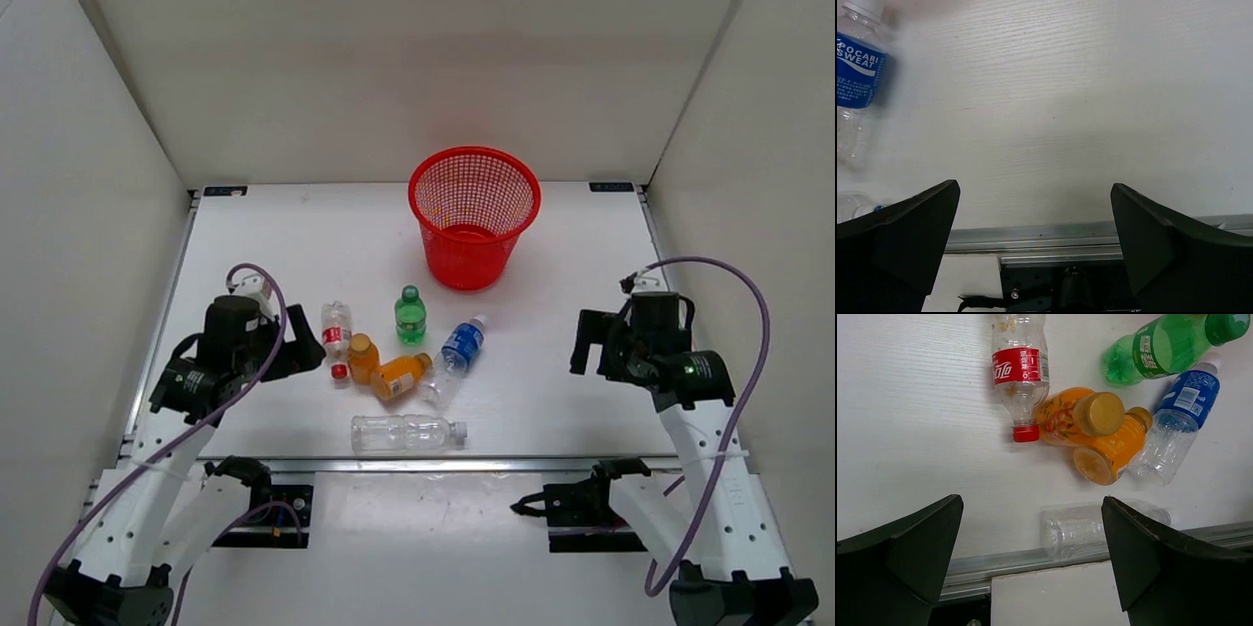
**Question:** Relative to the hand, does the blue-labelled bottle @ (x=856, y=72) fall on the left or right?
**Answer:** left

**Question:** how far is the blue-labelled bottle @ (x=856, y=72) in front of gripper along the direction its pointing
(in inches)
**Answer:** 6.0 in

